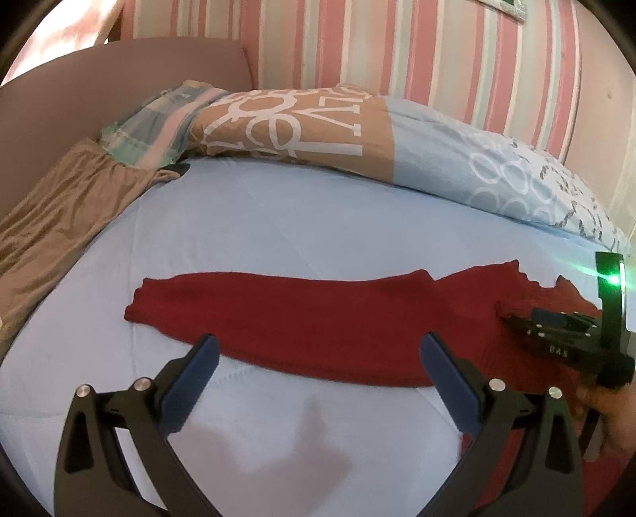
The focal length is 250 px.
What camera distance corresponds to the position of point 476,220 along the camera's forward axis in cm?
45.8

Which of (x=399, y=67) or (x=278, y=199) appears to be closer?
(x=278, y=199)

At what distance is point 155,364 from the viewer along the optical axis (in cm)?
19.7

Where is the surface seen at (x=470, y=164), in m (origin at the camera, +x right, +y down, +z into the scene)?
(0.356, -0.228, 0.462)

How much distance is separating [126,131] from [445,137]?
973mm

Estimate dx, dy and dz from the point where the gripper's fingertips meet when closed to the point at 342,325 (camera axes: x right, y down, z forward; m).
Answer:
(0.025, 0.033, 0.119)

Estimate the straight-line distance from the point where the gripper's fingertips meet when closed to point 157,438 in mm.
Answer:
100

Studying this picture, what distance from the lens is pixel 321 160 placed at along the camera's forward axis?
553mm

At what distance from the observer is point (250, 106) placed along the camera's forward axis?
552 mm

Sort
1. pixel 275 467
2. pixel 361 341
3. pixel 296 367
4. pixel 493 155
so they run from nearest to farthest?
pixel 275 467 < pixel 296 367 < pixel 361 341 < pixel 493 155

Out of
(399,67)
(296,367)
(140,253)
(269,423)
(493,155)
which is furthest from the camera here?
(399,67)

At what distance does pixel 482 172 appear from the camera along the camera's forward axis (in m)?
0.46

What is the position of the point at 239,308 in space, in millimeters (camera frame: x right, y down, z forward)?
(-87, 52, 258)

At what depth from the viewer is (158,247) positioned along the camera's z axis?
33.5cm

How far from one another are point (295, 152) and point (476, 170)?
1.454 feet

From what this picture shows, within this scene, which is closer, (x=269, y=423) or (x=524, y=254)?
(x=269, y=423)

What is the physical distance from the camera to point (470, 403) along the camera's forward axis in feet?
0.20

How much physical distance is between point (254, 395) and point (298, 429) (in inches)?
1.97

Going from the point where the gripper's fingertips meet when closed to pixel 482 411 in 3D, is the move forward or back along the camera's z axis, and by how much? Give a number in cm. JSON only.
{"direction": "back", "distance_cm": 7.6}

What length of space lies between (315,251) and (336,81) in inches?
53.01

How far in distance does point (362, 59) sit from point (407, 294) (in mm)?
1434

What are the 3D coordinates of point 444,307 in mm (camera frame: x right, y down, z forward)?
(153, 56, 265)

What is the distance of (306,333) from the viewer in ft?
0.79

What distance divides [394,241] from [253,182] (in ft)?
1.09

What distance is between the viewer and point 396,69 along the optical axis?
1033 mm

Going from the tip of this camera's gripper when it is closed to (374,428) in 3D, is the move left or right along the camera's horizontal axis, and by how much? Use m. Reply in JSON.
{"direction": "right", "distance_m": 0.049}

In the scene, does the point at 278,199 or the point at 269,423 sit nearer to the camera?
the point at 269,423
